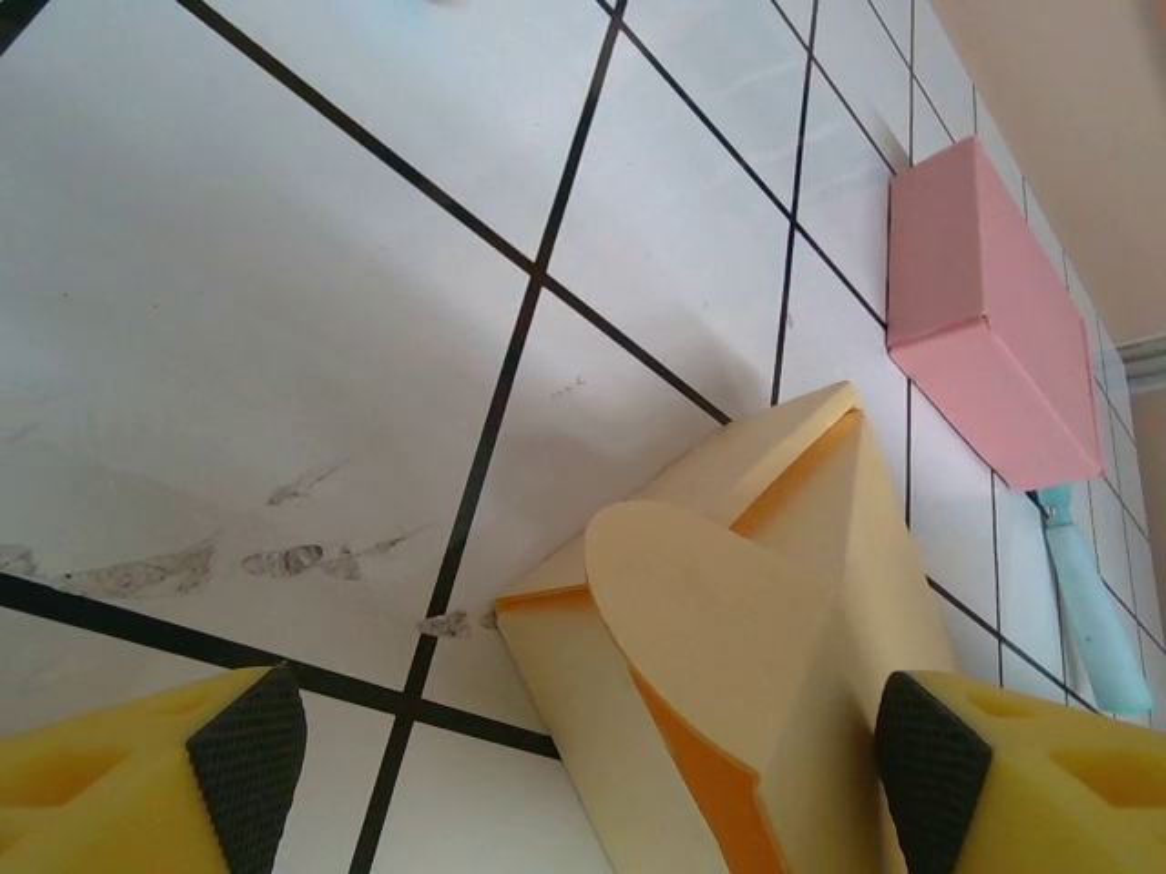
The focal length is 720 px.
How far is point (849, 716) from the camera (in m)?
0.096
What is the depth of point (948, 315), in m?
0.292
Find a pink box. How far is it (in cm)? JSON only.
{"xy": [986, 328], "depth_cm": 28.4}
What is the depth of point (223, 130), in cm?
12.5
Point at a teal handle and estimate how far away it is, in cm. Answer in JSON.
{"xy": [1106, 654], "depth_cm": 38.9}
